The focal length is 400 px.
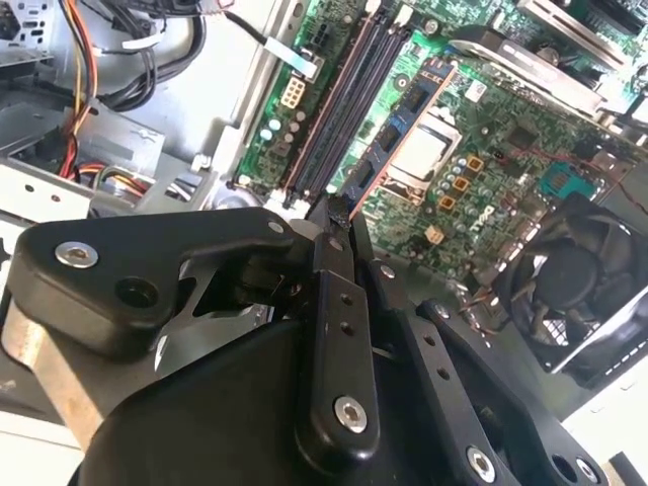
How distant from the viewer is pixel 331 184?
325mm

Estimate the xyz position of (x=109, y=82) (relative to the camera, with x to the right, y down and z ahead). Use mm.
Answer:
(-158, -118, 294)

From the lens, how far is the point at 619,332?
8.87 inches

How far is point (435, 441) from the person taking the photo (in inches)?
2.60

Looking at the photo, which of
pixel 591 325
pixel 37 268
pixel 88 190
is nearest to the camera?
pixel 37 268

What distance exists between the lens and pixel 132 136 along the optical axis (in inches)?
10.08

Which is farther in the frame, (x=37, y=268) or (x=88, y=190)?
(x=88, y=190)

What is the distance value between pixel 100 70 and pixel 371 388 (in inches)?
12.44

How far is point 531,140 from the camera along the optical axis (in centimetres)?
30.9

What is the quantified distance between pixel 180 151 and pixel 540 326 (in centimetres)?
29.5

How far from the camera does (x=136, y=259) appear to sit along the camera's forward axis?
7.6 centimetres

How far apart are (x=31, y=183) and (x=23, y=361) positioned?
0.121 meters

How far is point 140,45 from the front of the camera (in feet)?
0.803

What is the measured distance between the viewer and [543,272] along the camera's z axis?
10.85 inches

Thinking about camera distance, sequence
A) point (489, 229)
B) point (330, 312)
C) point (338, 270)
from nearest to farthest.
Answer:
point (330, 312) → point (338, 270) → point (489, 229)

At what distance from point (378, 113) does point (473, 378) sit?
23.8 cm

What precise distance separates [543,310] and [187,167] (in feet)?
0.905

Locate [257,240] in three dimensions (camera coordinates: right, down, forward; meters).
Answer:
(-0.017, 0.000, 0.102)

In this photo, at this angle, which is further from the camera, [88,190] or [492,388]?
[88,190]

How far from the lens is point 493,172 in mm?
323

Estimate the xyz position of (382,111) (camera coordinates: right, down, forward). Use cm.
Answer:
(4.4, -9.7, 29.7)

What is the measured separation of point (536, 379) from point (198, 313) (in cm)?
26.1
